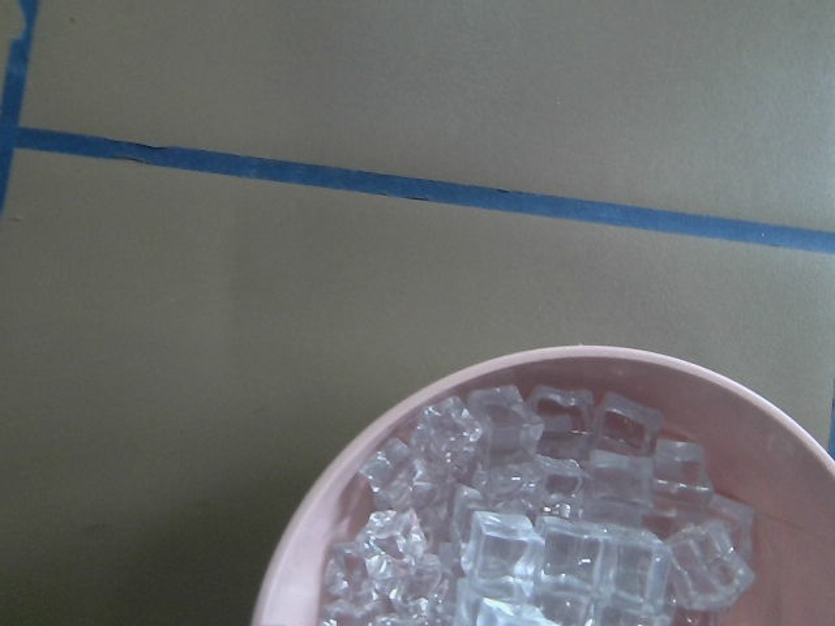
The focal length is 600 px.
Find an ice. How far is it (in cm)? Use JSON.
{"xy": [628, 427], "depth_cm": 23.3}
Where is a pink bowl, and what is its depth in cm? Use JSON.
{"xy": [766, 463], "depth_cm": 20.9}
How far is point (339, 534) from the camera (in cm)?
22.7
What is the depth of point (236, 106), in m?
0.282
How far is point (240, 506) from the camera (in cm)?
27.5
